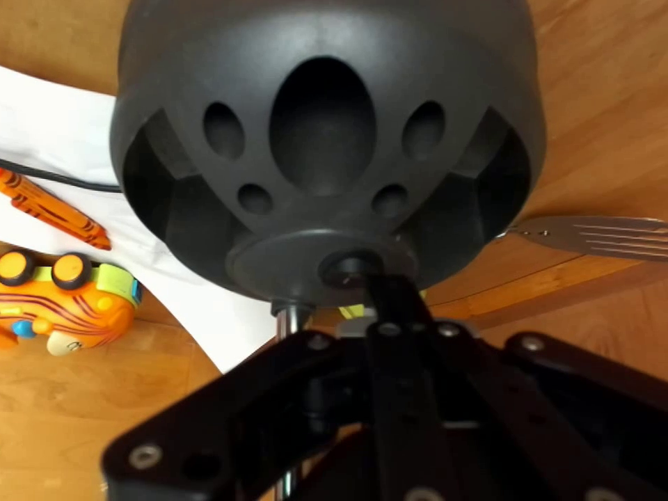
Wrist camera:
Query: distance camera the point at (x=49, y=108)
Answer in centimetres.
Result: approx. 22.1 centimetres
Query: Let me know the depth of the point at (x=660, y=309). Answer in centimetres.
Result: approx. 36.9 centimetres
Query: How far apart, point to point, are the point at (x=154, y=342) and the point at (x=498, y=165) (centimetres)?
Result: approx. 44.1 centimetres
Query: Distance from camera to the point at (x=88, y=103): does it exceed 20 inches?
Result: no
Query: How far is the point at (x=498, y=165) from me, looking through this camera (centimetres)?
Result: approx. 22.5 centimetres
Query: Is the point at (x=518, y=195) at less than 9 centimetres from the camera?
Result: no
